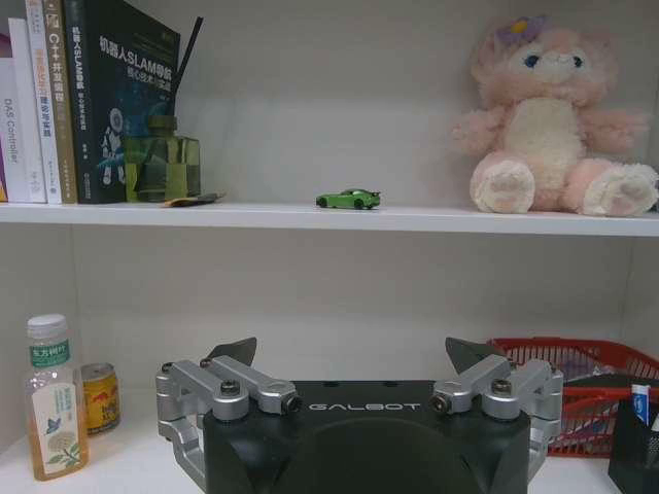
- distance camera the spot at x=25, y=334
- 23.4 in
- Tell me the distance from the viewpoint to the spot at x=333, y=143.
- 26.1 in
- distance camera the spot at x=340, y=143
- 26.1 in
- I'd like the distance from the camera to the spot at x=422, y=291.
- 27.8 in
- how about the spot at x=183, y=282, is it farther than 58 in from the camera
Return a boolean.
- false
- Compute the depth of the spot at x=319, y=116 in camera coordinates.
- 25.8 in
